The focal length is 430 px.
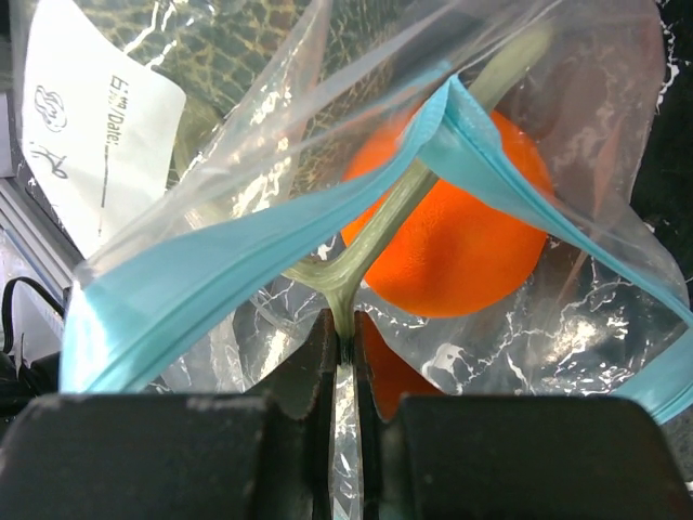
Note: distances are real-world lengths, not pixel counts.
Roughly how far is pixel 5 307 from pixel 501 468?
1.638 feet

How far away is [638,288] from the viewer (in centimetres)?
15.1

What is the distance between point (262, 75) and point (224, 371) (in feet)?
0.718

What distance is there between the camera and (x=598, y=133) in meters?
0.146

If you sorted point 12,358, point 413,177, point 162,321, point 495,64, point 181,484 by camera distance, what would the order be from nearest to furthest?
point 181,484 → point 162,321 → point 413,177 → point 495,64 → point 12,358

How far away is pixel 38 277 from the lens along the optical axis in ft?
1.759

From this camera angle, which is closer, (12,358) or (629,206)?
(629,206)

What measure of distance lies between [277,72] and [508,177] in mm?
123

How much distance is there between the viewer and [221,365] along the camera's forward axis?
32.3cm

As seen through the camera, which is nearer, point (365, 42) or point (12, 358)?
point (365, 42)

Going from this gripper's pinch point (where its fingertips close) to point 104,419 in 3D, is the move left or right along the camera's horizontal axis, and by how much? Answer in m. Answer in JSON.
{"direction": "left", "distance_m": 0.017}

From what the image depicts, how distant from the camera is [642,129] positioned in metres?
0.139

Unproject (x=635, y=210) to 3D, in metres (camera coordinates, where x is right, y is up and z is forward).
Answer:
(0.099, 0.019, 0.145)

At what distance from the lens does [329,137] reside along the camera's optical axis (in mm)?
190

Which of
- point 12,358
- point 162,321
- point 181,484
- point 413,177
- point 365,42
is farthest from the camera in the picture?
point 12,358

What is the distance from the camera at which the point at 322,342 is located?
110mm

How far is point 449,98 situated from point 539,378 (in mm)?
126

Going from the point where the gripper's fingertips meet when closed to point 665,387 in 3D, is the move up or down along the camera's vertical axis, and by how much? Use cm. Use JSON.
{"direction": "down", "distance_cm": 2.4}

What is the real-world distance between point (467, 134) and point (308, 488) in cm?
9.8

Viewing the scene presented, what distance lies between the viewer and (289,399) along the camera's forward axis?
74 mm

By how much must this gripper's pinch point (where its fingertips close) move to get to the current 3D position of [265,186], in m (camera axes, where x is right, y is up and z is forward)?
(-0.037, 0.055, 0.046)

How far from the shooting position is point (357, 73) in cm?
18.7

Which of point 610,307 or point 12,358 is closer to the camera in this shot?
point 610,307

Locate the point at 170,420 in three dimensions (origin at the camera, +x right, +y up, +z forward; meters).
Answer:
(-0.014, -0.012, 0.033)

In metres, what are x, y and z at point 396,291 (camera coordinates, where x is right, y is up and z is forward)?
(0.017, -0.010, 0.158)

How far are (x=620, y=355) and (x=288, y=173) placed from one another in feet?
0.514

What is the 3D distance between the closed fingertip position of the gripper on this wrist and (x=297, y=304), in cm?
11.3
